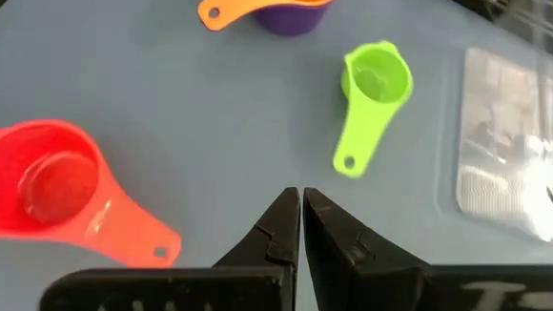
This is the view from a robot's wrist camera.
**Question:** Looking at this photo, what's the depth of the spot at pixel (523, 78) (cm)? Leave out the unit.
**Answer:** 37.2

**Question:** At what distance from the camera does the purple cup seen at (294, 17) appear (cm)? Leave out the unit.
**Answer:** 29.2

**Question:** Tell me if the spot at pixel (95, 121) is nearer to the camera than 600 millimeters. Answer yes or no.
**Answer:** Yes

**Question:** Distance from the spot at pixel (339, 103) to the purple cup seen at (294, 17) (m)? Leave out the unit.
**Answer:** 0.094

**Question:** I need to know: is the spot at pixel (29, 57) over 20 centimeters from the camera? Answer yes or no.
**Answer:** Yes

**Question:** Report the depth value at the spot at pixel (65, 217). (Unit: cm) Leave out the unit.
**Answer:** 23.4

